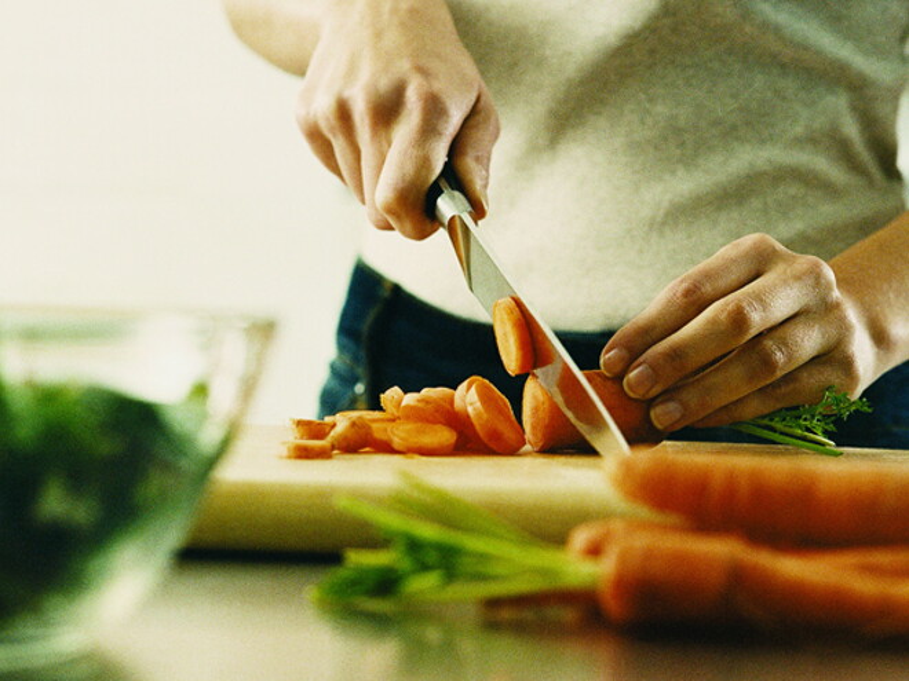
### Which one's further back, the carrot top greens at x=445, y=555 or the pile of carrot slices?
the pile of carrot slices

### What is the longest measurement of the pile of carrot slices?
around 0.137m

